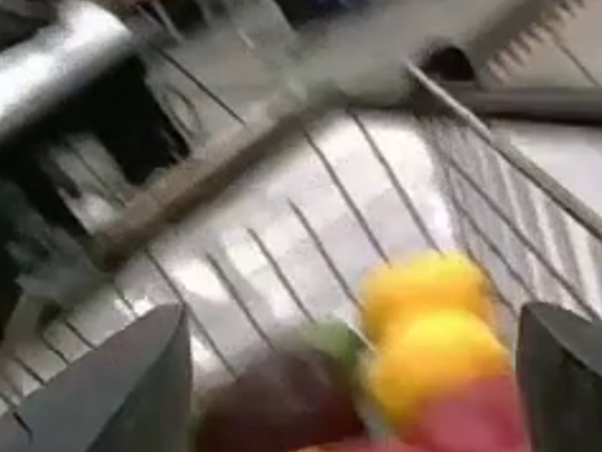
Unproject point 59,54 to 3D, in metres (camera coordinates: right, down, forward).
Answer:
(-0.332, -0.235, 1.112)

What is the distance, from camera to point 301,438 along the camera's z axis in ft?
1.102

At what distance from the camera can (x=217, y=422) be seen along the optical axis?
1.146 feet

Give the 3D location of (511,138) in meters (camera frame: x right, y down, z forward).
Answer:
(0.140, -0.059, 0.557)

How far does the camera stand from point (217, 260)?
26.16 inches

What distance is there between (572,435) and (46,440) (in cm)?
5.6

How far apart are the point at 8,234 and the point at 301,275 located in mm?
310

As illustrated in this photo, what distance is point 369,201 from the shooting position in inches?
23.65

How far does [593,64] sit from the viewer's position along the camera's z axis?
7.590 ft

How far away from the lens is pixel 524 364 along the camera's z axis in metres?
0.105

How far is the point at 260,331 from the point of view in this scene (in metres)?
0.495

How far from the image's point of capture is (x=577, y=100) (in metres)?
0.522

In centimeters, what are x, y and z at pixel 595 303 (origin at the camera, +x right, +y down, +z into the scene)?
(13.1, 3.4, 37.3)

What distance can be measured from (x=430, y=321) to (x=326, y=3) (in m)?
3.548

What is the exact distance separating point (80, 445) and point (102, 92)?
1.004m

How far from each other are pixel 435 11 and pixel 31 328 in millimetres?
2813

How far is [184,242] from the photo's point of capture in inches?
29.26

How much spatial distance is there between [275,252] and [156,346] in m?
0.523
